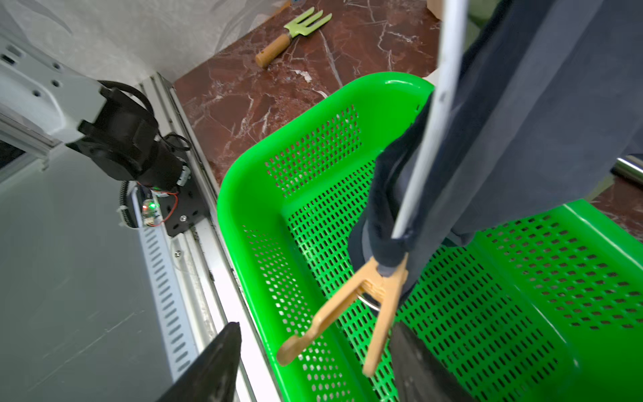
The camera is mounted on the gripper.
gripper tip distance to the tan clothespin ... 3.1 cm.
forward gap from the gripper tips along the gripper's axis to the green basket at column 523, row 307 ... 10.0 cm.
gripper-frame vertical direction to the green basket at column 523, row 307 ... Down.
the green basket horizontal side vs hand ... Right.
